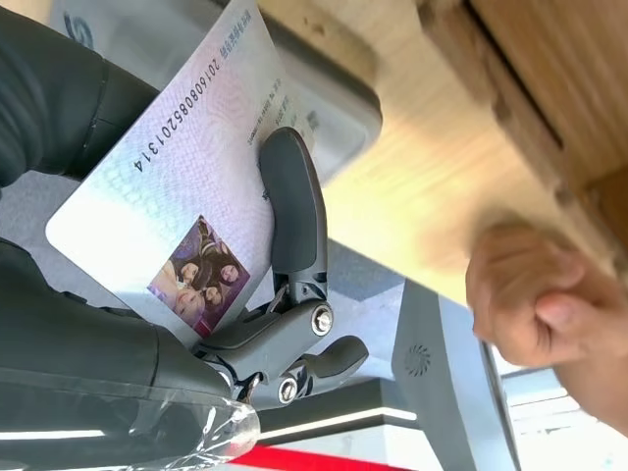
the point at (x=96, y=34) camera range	138 millimetres
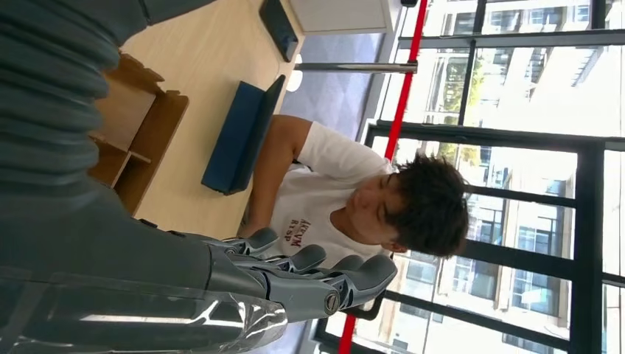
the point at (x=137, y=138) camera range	405 millimetres
